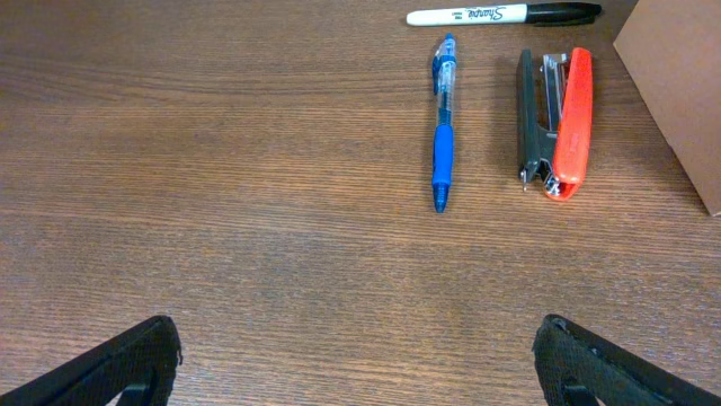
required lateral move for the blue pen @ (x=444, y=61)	Right
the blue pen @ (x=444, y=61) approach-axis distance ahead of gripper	19.8 cm
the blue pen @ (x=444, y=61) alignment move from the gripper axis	5.7 cm to the right, 5.0 cm up
